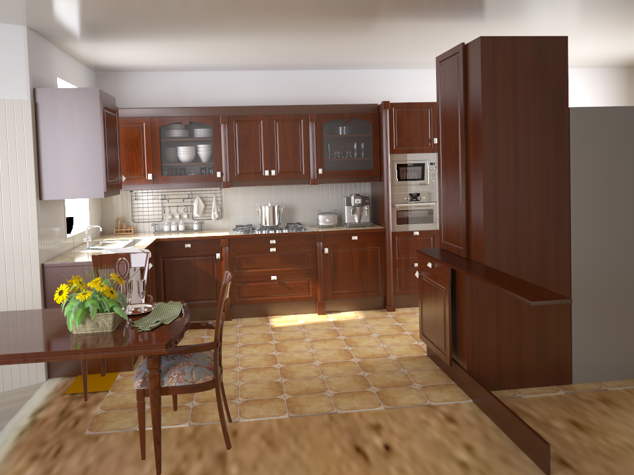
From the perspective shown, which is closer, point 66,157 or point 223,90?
point 66,157

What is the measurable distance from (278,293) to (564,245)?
2766 millimetres

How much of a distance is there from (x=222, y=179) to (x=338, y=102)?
5.01ft

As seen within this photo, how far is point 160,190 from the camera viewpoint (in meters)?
5.85

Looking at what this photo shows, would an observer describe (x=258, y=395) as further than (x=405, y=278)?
No

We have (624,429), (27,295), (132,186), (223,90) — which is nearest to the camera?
(624,429)

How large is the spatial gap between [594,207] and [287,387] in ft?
7.43

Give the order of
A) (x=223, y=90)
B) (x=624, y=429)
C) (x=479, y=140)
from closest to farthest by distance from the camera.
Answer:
(x=624, y=429), (x=479, y=140), (x=223, y=90)

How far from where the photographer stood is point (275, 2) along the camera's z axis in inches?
134

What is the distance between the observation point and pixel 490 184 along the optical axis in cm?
350

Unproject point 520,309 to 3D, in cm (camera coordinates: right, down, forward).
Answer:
(126, 44, 363)

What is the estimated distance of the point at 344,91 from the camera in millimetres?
5981

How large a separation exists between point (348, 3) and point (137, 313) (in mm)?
2224

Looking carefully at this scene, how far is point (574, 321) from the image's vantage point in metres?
3.69

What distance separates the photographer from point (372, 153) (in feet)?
18.5

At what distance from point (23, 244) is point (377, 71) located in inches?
151

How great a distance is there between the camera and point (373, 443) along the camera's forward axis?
3060 millimetres

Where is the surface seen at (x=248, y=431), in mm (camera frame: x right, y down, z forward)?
(-378, 1060, 3236)

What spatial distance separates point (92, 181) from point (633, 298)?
12.2ft

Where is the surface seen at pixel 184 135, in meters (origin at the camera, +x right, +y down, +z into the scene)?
(-1.26, -0.97, 5.37)

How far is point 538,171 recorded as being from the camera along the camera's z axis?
11.6 feet

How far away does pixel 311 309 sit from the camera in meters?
5.64

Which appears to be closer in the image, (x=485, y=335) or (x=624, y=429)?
(x=624, y=429)
